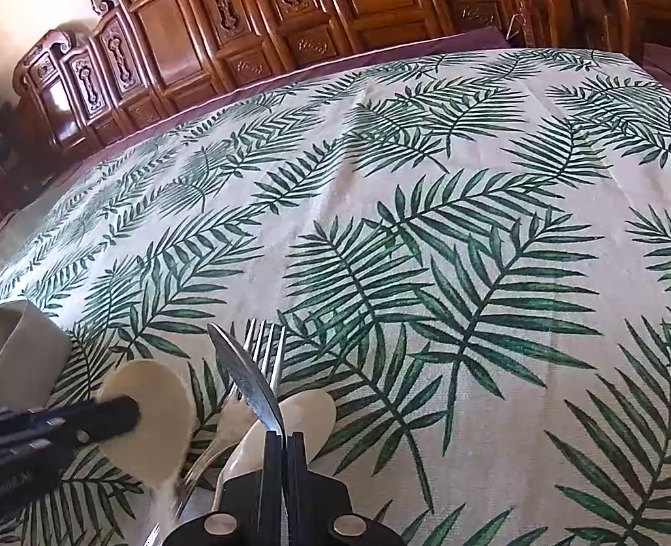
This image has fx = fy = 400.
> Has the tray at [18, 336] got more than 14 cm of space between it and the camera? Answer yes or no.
Yes
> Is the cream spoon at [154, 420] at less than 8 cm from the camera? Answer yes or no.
No
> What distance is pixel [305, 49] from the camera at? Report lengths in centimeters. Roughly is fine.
108
